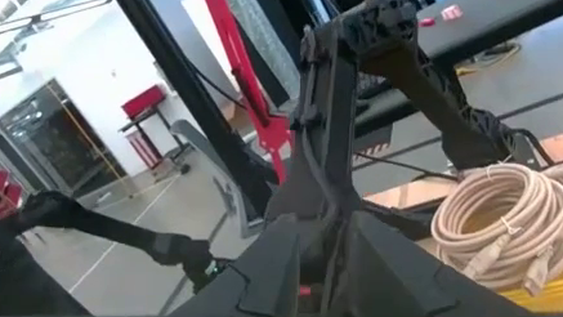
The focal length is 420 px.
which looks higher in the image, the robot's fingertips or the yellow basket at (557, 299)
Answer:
In the image, the robot's fingertips appear higher than the yellow basket at (557, 299).
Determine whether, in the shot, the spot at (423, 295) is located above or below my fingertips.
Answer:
The spot at (423, 295) appears below the fingertips in the shot.
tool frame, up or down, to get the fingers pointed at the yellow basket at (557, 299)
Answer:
Move the gripper down.
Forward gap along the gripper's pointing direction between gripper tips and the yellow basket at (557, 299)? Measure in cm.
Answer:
Close to 25 cm.
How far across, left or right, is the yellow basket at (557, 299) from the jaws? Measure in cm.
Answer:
Probably 27 cm to the right.
